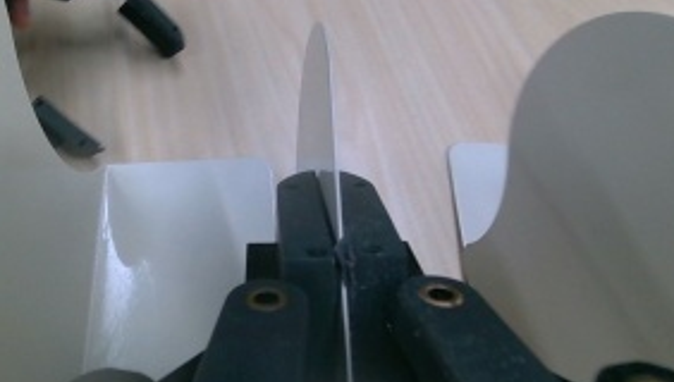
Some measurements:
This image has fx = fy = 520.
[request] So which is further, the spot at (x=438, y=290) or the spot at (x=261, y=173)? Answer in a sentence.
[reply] Between the spot at (x=261, y=173) and the spot at (x=438, y=290), the one that lies farther from the camera is the spot at (x=261, y=173).
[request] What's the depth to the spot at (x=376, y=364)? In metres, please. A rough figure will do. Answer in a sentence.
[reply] The spot at (x=376, y=364) has a depth from the camera of 0.08 m.
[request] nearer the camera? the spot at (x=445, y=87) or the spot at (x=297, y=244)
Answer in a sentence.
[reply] Of the spot at (x=297, y=244) and the spot at (x=445, y=87), the one nearer the lens is the spot at (x=297, y=244).
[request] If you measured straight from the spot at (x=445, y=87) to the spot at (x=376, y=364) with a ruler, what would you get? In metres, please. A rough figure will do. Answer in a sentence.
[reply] The estimated distance from the spot at (x=376, y=364) to the spot at (x=445, y=87) is 0.26 m.
